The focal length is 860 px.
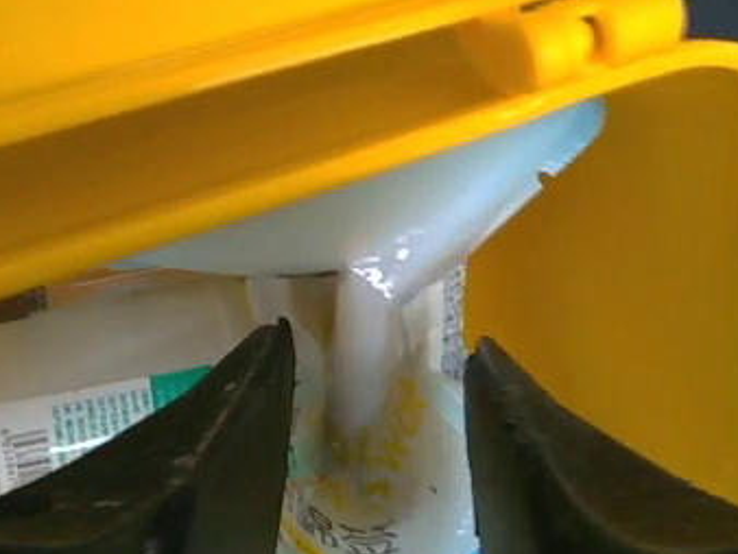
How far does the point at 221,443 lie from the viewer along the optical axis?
9.4 centimetres

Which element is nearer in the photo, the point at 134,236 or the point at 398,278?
the point at 134,236

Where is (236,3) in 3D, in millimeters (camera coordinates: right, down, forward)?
(-14, -28, 87)

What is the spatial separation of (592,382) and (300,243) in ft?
0.272

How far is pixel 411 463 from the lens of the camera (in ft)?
0.474

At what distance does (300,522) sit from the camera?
0.492 ft

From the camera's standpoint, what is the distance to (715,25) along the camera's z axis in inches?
9.81

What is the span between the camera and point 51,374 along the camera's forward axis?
16.7 centimetres

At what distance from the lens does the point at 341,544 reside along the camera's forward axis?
5.72 inches

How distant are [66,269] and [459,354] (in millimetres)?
103

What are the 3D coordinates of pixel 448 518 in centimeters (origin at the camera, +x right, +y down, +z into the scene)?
(1.4, 4.2, 15.2)

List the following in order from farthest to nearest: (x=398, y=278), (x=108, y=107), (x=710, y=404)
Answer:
(x=710, y=404), (x=398, y=278), (x=108, y=107)

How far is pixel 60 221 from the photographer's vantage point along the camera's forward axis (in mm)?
80

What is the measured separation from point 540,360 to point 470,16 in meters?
0.114

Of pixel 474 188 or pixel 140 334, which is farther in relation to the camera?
pixel 140 334

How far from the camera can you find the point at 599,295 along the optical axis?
159 millimetres

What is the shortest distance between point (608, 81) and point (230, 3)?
40 millimetres

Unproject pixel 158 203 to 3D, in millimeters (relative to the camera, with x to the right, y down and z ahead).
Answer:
(-20, -7, 81)

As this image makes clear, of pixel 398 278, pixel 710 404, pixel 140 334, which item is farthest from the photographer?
pixel 140 334

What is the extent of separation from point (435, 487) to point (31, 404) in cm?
7.8

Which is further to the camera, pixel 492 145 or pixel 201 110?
pixel 492 145

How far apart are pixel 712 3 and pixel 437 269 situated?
17.2cm

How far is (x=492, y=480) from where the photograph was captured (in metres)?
0.104
